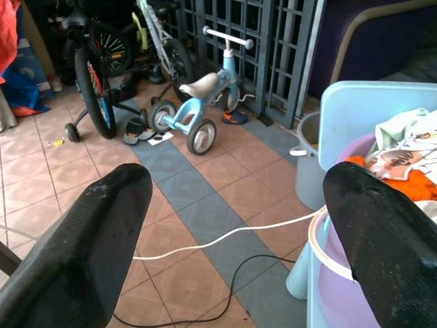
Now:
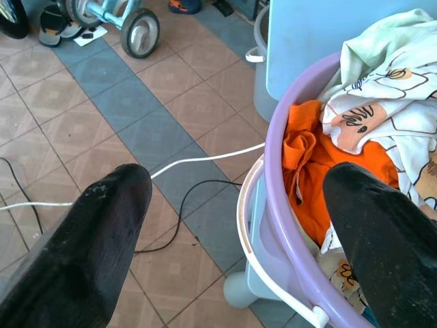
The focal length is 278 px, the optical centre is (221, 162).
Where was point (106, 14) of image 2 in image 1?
[176, 123]
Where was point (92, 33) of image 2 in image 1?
[161, 137]
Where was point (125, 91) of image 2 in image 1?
[185, 179]
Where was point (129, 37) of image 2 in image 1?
[194, 139]
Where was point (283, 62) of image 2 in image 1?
[332, 142]
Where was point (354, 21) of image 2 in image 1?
[380, 115]
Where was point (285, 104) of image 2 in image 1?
[343, 158]
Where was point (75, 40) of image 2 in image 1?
[148, 141]
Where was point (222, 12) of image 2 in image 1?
[265, 123]
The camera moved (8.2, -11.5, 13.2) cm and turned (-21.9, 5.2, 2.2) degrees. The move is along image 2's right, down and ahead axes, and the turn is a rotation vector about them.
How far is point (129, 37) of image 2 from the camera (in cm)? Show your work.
Same point in image 1: (194, 139)
Lens distortion: small
Corrected for the turn = (194, 139) rotated by (21.9, -5.2, -2.2) degrees = (160, 23)
Parallax in x = 160 - 129 = 31 px
Pixels from centre = 160 - 221 = -61 px
Depth = (focal length * move right - pixels from centre * move ahead) / parallax = (278 * 8.2 - (-61) * 13.2) / 31 = (2279.6 - (-805.2)) / 31 = 3084.8 / 31 = 99.5 cm
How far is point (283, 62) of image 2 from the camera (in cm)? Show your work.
Same point in image 1: (332, 142)
Lens distortion: small
Corrected for the turn = (332, 142) rotated by (21.9, -5.2, -2.2) degrees = (311, 25)
Parallax in y = 25 - 62 = -37 px
Pixels from centre = 25 - 162 = -137 px
Depth = (focal length * move down - pixels from centre * move ahead) / parallax = (278 * (-11.5) - (-137) * 13.2) / (-37) = (-3197 - (-1808.4)) / (-37) = -1388.6 / (-37) = 37.5 cm
